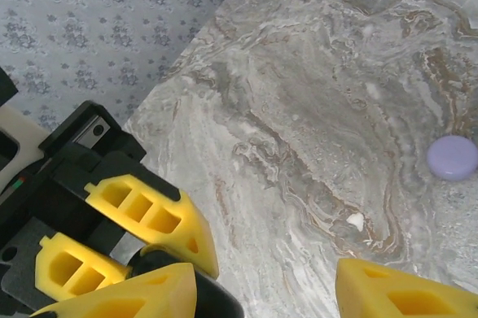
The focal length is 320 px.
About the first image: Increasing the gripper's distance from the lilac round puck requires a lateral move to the left.
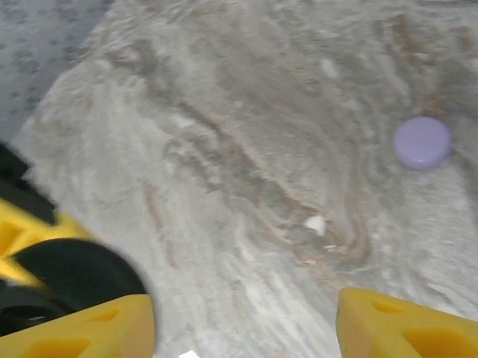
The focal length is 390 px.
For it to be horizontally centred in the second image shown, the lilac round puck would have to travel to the left.
